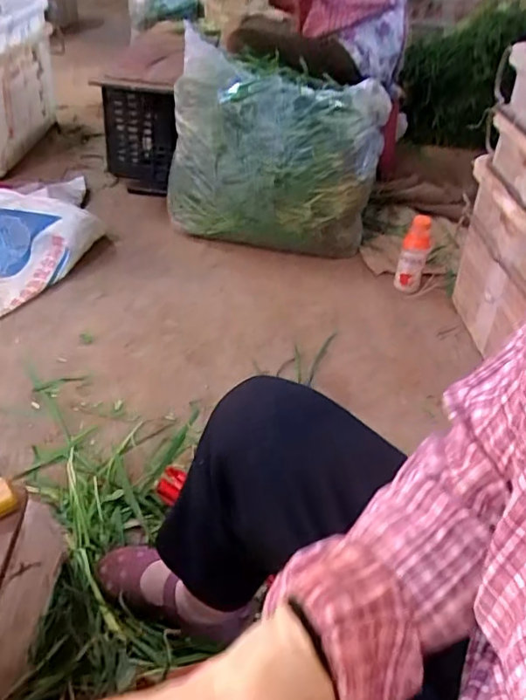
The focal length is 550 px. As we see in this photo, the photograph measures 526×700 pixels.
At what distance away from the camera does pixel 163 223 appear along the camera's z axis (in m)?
1.58

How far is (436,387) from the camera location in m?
1.14

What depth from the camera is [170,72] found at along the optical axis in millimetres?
1430

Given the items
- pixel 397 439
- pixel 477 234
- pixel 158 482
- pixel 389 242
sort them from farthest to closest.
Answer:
1. pixel 389 242
2. pixel 477 234
3. pixel 397 439
4. pixel 158 482

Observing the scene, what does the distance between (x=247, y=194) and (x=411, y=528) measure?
1144mm

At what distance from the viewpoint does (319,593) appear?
0.31m

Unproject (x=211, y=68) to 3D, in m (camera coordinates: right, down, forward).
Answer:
(-0.125, -0.689, 1.352)

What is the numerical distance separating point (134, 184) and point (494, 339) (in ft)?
3.75

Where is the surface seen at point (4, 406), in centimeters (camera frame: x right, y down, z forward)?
(-52.7, 11.5, 112.8)

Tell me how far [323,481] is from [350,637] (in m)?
0.19

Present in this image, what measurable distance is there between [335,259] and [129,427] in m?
0.75

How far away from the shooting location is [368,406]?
110.3 centimetres

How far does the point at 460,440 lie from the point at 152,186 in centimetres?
159.3

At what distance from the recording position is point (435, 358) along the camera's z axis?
3.925 ft

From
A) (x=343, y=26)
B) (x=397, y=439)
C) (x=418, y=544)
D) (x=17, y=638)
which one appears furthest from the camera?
(x=343, y=26)

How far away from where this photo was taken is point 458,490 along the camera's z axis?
34.5 centimetres

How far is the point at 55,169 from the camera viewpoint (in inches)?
66.78

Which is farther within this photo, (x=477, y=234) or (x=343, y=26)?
(x=343, y=26)

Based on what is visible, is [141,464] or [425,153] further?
[425,153]

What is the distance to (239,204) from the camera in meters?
1.39

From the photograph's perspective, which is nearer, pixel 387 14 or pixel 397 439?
pixel 397 439

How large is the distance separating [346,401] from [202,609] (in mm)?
539

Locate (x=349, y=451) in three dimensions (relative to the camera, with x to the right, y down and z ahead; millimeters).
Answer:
(74, 88, 477)
